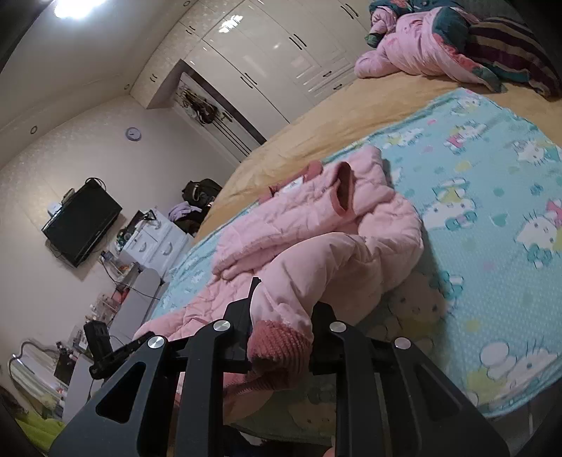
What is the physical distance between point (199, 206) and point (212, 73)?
1.730 meters

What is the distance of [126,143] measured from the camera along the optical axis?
2019 mm

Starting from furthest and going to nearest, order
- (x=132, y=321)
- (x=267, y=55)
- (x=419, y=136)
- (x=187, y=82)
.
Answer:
(x=187, y=82) → (x=267, y=55) → (x=132, y=321) → (x=419, y=136)

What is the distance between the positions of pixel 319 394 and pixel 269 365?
214 mm

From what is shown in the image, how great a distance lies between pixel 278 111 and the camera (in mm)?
2406

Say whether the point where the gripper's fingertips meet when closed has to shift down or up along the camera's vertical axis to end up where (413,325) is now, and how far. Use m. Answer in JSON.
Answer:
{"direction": "down", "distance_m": 0.068}

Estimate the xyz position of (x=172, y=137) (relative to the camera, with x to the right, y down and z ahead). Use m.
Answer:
(-1.601, -1.399, 2.712)

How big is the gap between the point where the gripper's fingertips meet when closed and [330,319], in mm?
49

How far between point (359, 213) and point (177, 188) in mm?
2609

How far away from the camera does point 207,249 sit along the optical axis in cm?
87.7

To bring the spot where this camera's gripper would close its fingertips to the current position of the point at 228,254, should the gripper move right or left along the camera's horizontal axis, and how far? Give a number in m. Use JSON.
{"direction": "left", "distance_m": 0.123}

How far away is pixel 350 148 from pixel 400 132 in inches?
6.35

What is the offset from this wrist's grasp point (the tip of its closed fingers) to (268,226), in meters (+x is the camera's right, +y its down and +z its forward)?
(-0.024, -0.047, 0.321)

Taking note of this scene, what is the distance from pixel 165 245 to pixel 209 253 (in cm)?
113.7

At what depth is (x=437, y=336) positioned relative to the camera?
0.157m

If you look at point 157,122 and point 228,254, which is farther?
point 157,122

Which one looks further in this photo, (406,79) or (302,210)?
(406,79)

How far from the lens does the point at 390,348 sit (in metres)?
0.064

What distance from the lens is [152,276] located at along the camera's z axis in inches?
55.63

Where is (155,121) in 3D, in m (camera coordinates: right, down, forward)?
(-1.853, -1.640, 2.531)

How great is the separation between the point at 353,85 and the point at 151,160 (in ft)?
7.882

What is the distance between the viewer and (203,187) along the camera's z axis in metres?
2.422

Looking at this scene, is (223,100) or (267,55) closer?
(267,55)

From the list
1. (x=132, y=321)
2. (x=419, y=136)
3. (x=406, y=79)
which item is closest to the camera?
(x=419, y=136)

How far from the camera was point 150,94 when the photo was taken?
2261 millimetres

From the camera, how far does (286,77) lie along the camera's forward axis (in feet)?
6.838

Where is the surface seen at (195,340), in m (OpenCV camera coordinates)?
(-0.031, 0.040, 0.067)
